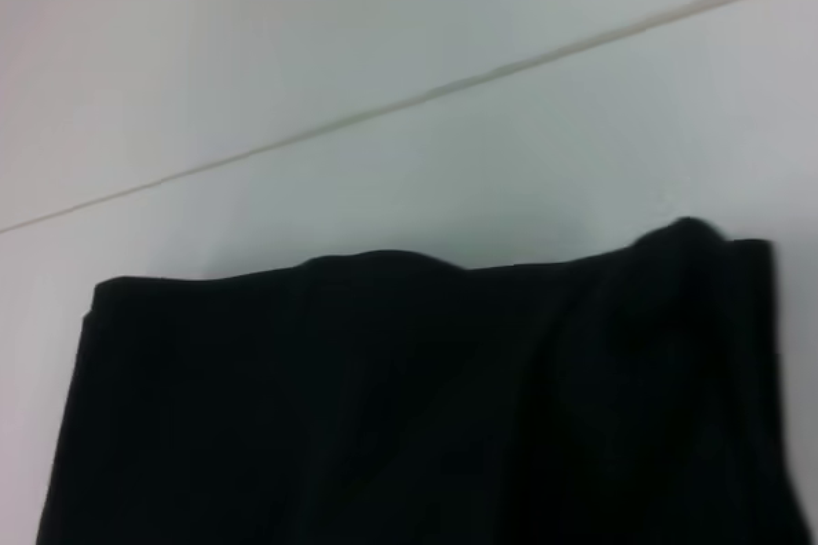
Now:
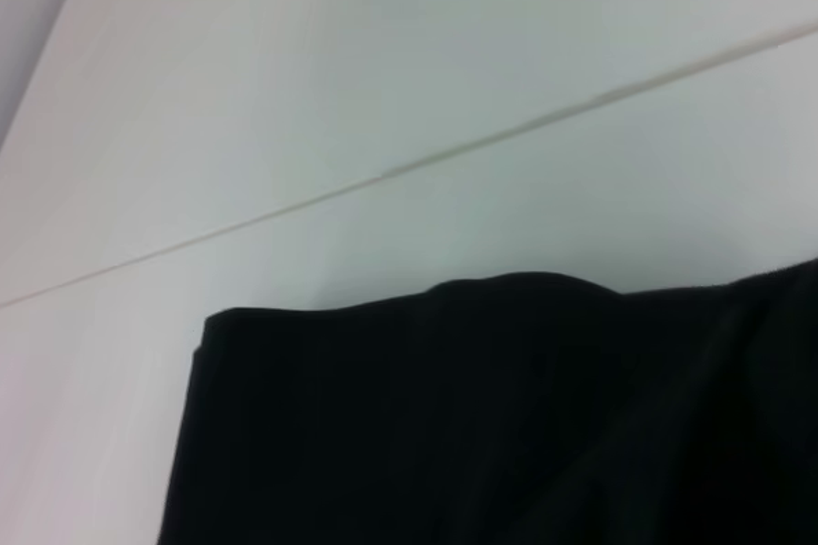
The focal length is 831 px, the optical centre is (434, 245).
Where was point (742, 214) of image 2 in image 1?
[590, 196]
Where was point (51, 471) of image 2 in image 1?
out of view
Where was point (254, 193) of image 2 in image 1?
[154, 156]
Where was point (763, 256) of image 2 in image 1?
[604, 236]
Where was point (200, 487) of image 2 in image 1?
[87, 451]
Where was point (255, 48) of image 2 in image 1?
[158, 5]
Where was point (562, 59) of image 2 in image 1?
[444, 36]
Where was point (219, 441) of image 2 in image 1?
[105, 407]
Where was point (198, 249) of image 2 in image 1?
[100, 211]
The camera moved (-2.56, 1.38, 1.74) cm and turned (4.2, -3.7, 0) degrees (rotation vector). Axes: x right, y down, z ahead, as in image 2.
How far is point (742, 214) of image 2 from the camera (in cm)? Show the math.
Match in image 1: (590, 196)
Lens distortion: small
With the camera's turn undone = (590, 196) rotated by (-4.2, 3.7, 0) degrees = (646, 257)
Shift in x = 646 - 742 = -96 px
Pixels from centre = 646 - 434 = 212 px
Depth = (focal length * move right - pixels from centre * move ahead) / shift = (831 * (-2.56) - 212 * 1.74) / (-96) = (-2127.36 - 368.88) / (-96) = -2496.24 / (-96) = 26.0 cm
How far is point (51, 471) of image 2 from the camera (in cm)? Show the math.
Match in image 1: out of view, so can't triangulate
Depth by eye ≈ 45.0 cm
